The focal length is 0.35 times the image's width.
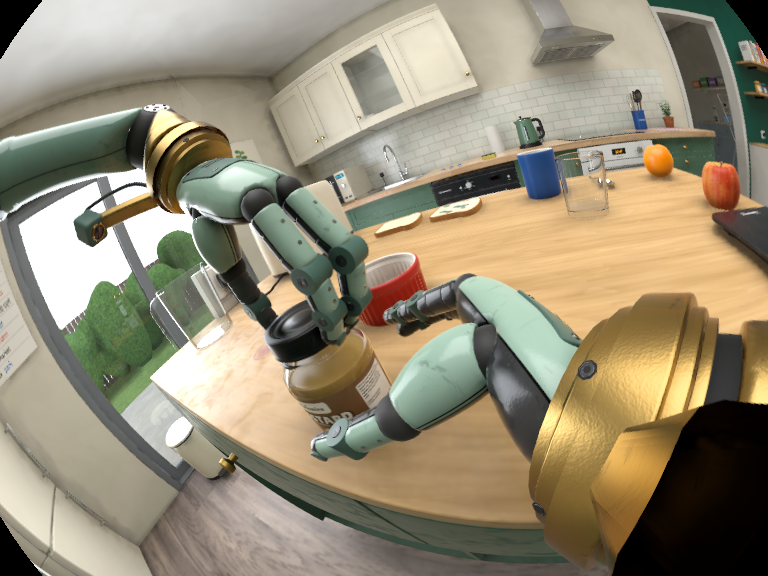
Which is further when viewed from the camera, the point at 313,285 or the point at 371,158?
the point at 371,158

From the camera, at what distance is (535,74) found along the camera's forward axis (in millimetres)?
1438

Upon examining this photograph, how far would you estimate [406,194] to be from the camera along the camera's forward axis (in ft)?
6.16

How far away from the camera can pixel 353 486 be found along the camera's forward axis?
0.13 m

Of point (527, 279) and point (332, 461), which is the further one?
point (527, 279)

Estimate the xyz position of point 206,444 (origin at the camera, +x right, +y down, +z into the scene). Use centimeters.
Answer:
(-102.6, 90.4, 113.3)

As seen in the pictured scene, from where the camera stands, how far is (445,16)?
1396 mm

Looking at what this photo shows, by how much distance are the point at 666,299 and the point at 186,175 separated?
0.20m

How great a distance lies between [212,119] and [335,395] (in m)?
2.54

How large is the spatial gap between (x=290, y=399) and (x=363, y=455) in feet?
0.51

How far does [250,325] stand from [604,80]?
279.6 cm

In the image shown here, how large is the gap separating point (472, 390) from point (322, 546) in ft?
3.94

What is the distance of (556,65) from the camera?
131.3cm

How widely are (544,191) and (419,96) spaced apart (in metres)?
1.74

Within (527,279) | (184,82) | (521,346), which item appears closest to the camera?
(521,346)

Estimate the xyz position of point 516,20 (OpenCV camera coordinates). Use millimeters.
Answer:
(1076, -2172, 1207)

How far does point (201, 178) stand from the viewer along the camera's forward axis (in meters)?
0.11

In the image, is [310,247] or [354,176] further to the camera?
[354,176]

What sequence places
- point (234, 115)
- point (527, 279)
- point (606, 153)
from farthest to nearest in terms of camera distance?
point (234, 115), point (606, 153), point (527, 279)

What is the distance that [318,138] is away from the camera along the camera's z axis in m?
2.12

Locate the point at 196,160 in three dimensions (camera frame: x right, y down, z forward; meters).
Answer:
(-0.114, -0.077, 0.123)

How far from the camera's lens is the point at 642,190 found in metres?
0.31

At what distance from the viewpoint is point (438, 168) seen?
7.273 feet
